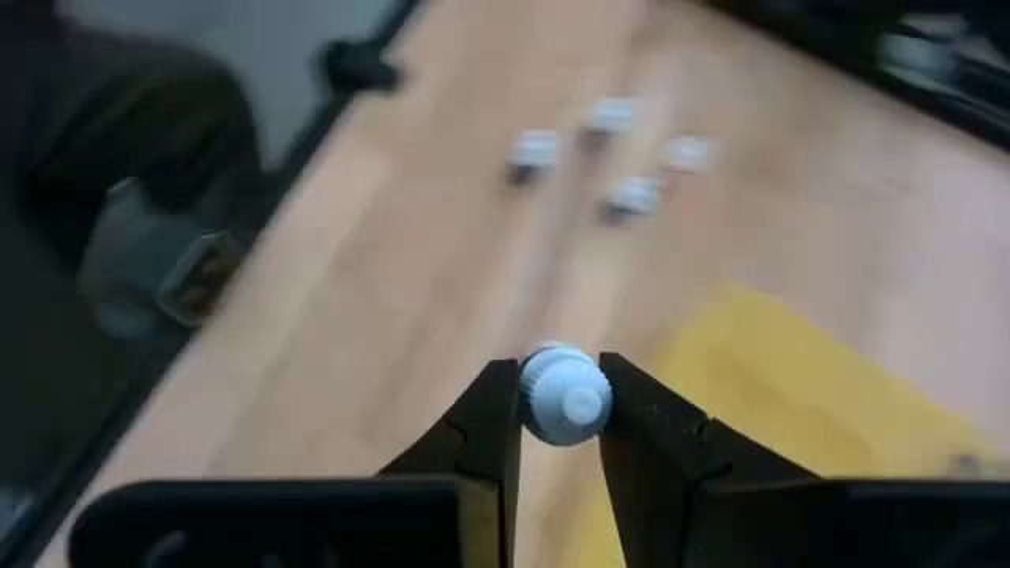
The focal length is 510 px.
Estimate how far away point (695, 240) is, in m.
0.368
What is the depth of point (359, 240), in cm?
31.3
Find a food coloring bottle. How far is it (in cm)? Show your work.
Position in the image: (564, 393)
Endpoints: (565, 344), (565, 445)
Size in the image = 445 - 344 = 101 px
True size ≈ 1.8 cm
Distance = focal length · true size / size in the image = 510 · 1.8 / 101 = 9.1 cm
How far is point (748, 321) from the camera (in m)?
0.353
